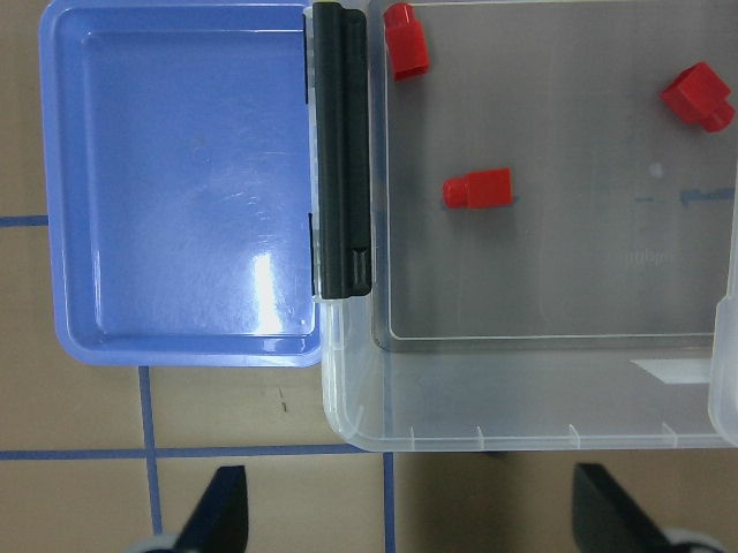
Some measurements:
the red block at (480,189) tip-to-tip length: 6 cm
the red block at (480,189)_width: 3 cm
